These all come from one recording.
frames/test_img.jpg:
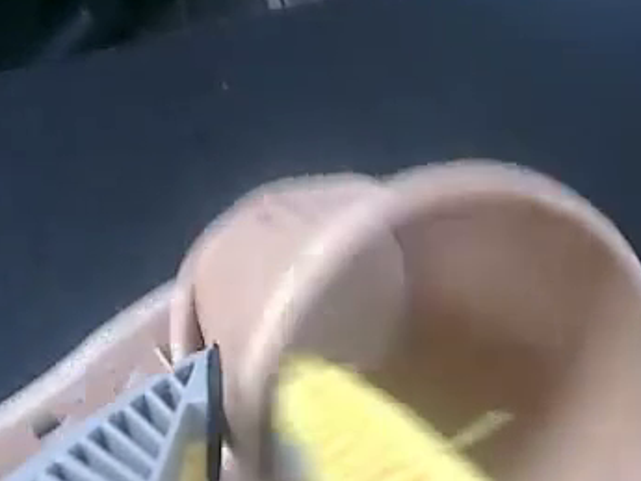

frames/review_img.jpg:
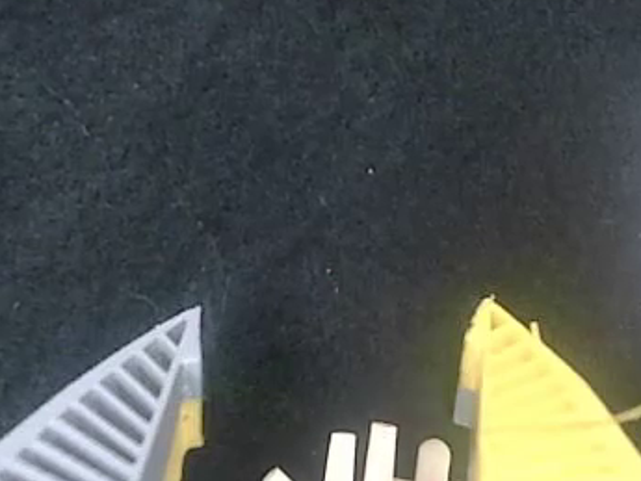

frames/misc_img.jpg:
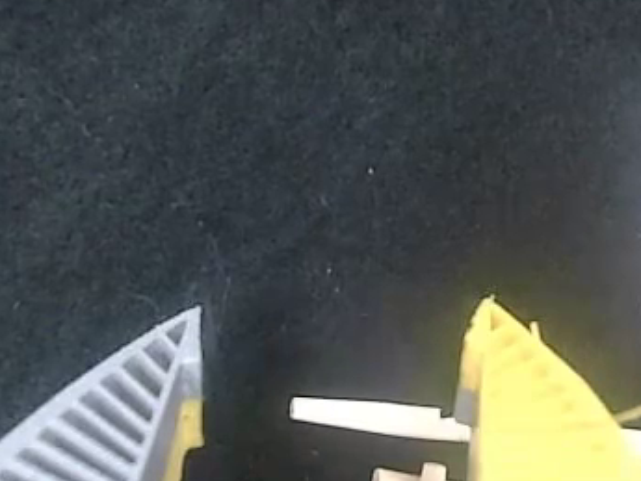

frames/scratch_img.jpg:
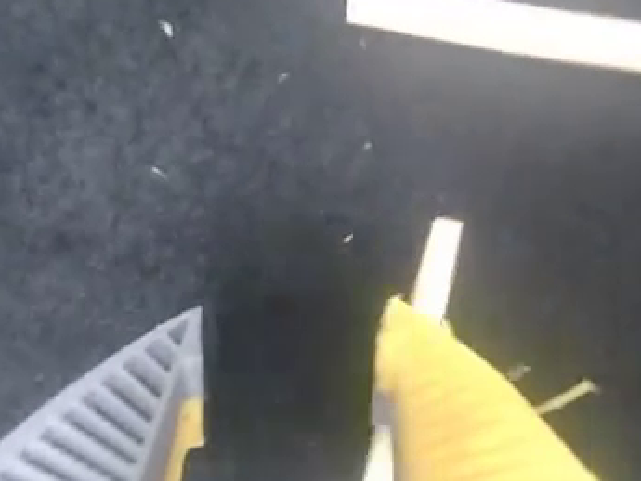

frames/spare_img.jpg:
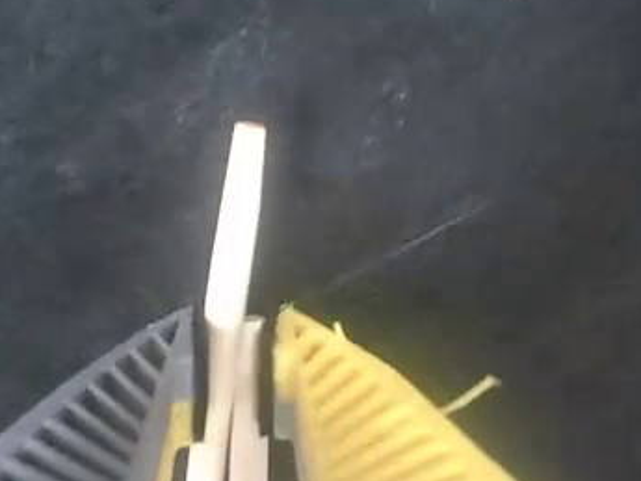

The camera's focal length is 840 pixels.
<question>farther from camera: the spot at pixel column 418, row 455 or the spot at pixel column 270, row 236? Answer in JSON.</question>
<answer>{"value": "spot at pixel column 270, row 236"}</answer>
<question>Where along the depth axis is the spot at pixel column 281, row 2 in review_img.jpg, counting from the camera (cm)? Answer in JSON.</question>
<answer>{"value_cm": 16.1}</answer>
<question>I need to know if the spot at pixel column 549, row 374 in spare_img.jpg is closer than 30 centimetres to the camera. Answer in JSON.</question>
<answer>{"value": true}</answer>
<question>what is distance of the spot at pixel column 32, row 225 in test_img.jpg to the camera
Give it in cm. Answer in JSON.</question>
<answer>{"value_cm": 39.6}</answer>
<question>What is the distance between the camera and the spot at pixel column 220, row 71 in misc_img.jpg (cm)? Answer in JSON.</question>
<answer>{"value_cm": 15.7}</answer>
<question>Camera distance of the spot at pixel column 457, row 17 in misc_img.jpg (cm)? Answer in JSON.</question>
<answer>{"value_cm": 16.9}</answer>
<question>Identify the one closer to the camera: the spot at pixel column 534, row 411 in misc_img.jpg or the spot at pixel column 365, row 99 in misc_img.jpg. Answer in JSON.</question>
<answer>{"value": "spot at pixel column 534, row 411 in misc_img.jpg"}</answer>
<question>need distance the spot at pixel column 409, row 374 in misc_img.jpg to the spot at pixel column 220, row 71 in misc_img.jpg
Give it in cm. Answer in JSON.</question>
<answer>{"value_cm": 6.7}</answer>
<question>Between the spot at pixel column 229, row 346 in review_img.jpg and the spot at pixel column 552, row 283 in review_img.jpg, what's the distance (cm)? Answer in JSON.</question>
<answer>{"value_cm": 6.5}</answer>
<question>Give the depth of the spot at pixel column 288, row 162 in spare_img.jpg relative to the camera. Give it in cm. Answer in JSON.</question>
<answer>{"value_cm": 12.5}</answer>
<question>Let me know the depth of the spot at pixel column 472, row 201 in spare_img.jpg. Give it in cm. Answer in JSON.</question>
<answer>{"value_cm": 12.9}</answer>
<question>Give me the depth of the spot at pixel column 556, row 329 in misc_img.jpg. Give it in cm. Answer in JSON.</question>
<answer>{"value_cm": 16.7}</answer>
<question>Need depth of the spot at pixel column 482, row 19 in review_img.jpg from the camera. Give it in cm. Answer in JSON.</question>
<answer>{"value_cm": 17.0}</answer>
